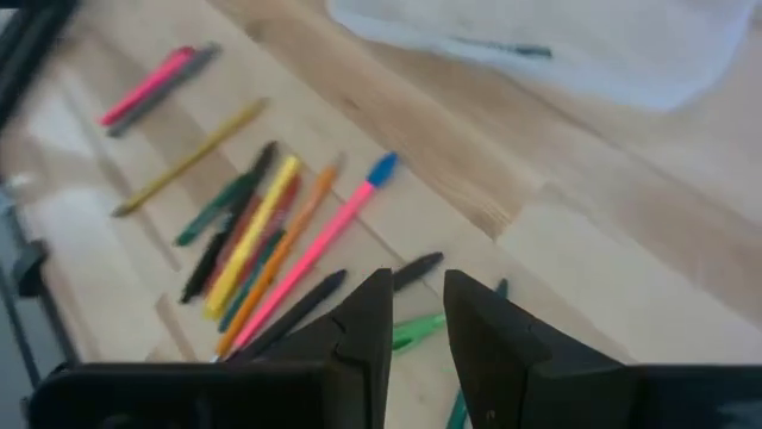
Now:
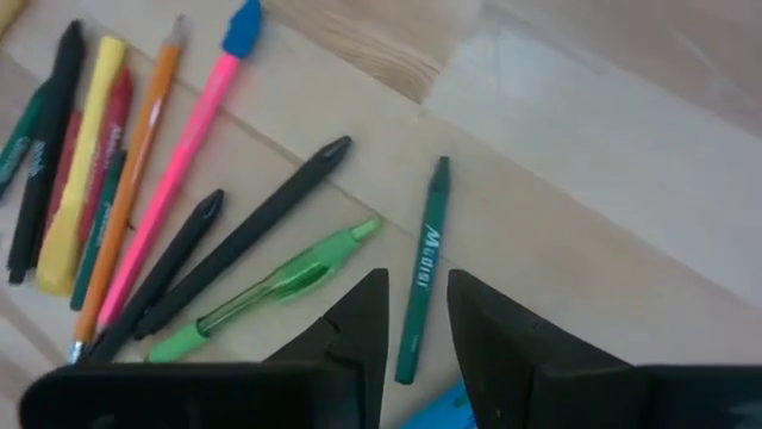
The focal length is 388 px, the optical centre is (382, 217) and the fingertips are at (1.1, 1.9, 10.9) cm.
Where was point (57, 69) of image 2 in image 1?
[255, 167]
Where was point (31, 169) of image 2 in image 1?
[218, 229]
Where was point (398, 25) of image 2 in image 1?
[487, 186]
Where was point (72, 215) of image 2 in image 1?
[236, 265]
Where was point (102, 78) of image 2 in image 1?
[282, 179]
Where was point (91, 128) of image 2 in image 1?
[265, 209]
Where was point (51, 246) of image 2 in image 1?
[217, 284]
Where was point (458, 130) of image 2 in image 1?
[518, 262]
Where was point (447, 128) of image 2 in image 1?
[509, 259]
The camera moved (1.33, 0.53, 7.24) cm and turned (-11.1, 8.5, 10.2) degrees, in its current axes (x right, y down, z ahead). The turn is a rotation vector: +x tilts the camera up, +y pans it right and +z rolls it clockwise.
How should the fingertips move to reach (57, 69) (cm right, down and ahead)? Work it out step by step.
Same point in image 1: (255, 167)
Lens distortion: small
With the camera's turn undone = (255, 167) rotated by (11.1, -8.5, -10.2) degrees = (166, 114)
Parallax in x = 166 - 57 = 109 px
Pixels from centre = 166 - 382 = -216 px
Depth = (focal length · move right - pixels from centre · move ahead) / parallax = (388 · 1.33 - (-216) · 7.24) / 109 = (516.04 - (-1563.84)) / 109 = 2079.88 / 109 = 19.1 cm
Right of the camera ≈ -16.2 cm
Down from the camera ≈ -7.4 cm
From the fingertips = (right, down, depth) - fingertips = (-16.2, -7.4, 19.1) - (1.1, 1.9, 10.9) = (-17.3, -9.3, 8.2) cm
Would the fingertips close on that exact spot? no
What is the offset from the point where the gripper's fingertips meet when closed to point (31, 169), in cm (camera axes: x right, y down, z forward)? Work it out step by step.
Same point in image 1: (218, 229)
Lens distortion: small
With the camera's turn undone = (218, 229) rotated by (11.1, -8.5, -10.2) degrees = (142, 189)
Parallax in x = 142 - 31 = 111 px
Pixels from centre = 142 - 382 = -240 px
Depth = (focal length · move right - pixels from centre · move ahead) / parallax = (388 · 1.33 - (-240) · 7.24) / 111 = (516.04 - (-1737.6)) / 111 = 2253.64 / 111 = 20.3 cm
Right of the camera ≈ -18.6 cm
Down from the camera ≈ -2.5 cm
From the fingertips = (right, down, depth) - fingertips = (-18.6, -2.5, 20.3) - (1.1, 1.9, 10.9) = (-19.7, -4.4, 9.4) cm
Would the fingertips close on that exact spot? no
